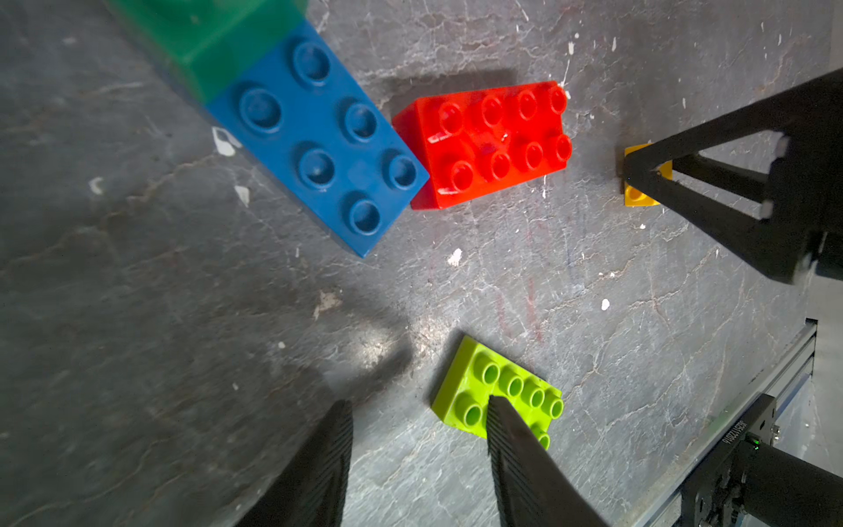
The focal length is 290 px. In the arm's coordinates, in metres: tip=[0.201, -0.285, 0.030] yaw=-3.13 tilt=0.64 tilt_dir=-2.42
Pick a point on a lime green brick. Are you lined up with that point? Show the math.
Lime green brick: at (506, 378)
Going straight down, the gripper lands at: (395, 391)
Gap right in the picture ~ 0.044 m
Gap up in the picture ~ -0.002 m
Picture right, in the arm's axes = (cos(yaw), sin(yaw)) = (cos(-3.13), sin(-3.13)) = (-1.000, -0.012)
Picture up, in the arm's axes = (-sin(yaw), cos(yaw)) = (0.012, -1.000)
Move = gap right * picture right + gap up * picture up = 0.044 * (-1.000, -0.012) + (-0.002) * (0.012, -1.000) = (-0.044, 0.001) m
Target = tip + move = (0.201, -0.285) + (-0.044, 0.001) = (0.157, -0.284) m
Length of the move = sqrt((-0.044)**2 + 0.001**2) = 0.044 m
Lined up (within 0.02 m)? 0.044 >= 0.02, so no
